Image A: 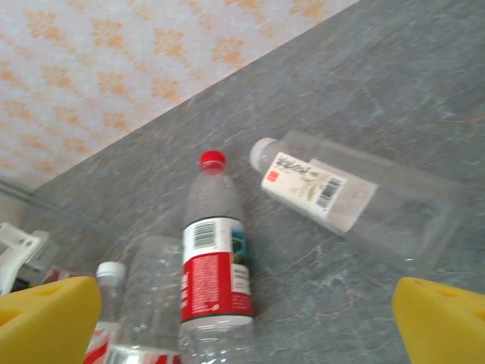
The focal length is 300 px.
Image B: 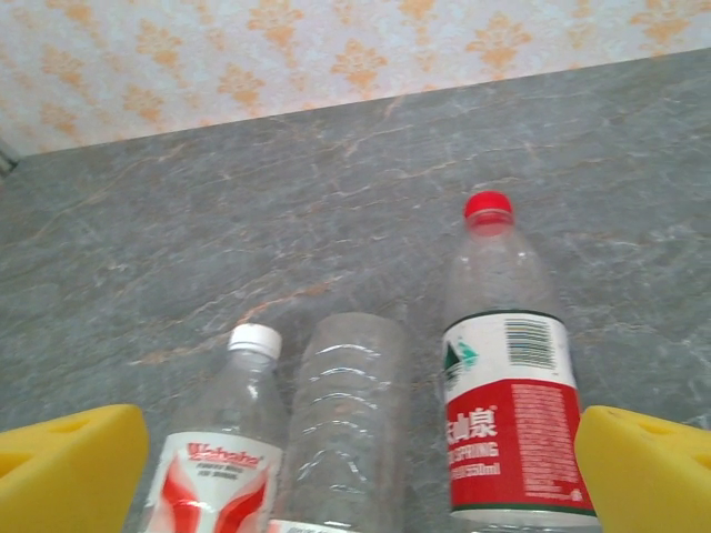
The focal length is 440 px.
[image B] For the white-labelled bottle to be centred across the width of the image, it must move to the right.
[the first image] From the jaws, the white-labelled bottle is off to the left as seen in the photo.
